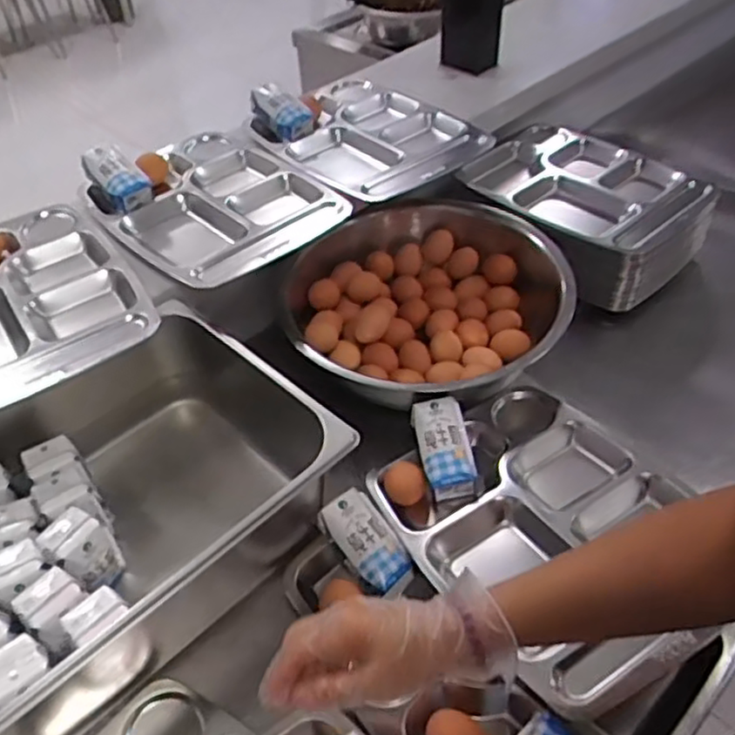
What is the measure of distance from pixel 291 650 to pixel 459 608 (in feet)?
0.37

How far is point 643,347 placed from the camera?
93.7 cm

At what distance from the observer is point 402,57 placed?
125.3 cm

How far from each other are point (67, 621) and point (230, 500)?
0.720 feet

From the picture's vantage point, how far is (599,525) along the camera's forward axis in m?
0.68

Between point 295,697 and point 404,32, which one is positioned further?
point 404,32

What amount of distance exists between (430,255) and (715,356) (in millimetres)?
406

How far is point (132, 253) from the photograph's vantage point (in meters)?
0.83

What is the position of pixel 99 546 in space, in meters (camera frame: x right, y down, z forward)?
(-0.252, 0.168, 0.653)

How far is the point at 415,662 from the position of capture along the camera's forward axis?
1.448ft

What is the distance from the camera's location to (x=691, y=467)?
78.8cm

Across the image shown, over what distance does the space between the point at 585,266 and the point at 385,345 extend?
317mm

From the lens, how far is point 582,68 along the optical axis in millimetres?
1277

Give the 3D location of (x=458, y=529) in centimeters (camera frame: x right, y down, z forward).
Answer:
(9.0, 15.9, 68.5)

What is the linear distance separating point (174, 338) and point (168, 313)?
0.03 metres

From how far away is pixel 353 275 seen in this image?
0.94m

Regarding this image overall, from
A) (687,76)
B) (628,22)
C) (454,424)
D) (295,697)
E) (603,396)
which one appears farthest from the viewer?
(628,22)

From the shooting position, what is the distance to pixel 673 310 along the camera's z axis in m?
0.97

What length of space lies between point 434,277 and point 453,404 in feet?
0.99

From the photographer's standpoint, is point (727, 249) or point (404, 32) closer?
point (727, 249)

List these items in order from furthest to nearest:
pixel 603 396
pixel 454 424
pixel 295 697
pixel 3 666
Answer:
pixel 603 396, pixel 454 424, pixel 3 666, pixel 295 697

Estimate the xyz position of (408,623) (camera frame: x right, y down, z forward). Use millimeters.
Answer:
(26, 164, 444)

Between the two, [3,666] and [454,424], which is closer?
[3,666]
